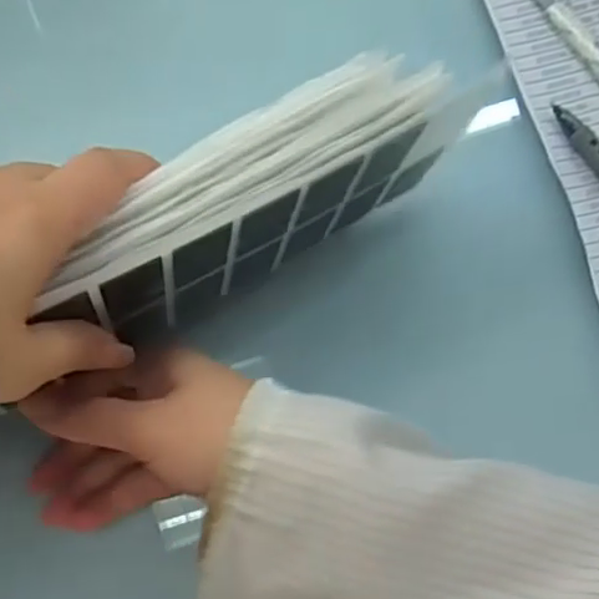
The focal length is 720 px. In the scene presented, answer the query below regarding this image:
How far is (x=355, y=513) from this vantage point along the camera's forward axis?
24.7 centimetres

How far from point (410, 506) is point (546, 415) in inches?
6.32

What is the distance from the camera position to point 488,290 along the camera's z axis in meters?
0.395

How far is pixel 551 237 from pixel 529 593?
194 millimetres

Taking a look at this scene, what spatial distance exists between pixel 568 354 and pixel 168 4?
35.8 cm

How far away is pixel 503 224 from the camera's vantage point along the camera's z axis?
39.2 cm

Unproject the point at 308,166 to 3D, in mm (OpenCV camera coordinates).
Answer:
(3, -46, 278)

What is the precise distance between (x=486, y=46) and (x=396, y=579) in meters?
0.302

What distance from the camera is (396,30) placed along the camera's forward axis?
0.466 meters

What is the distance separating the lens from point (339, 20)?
19.35 inches

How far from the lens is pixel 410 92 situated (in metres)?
0.285

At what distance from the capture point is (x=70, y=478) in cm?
31.0

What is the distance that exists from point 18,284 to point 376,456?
134mm

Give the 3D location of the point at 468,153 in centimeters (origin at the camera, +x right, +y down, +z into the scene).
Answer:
(8.8, -7.2, 40.1)

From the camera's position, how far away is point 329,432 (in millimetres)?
253

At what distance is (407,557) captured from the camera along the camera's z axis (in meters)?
0.248

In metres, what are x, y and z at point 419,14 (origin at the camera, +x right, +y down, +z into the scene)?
(0.068, -0.158, 0.455)
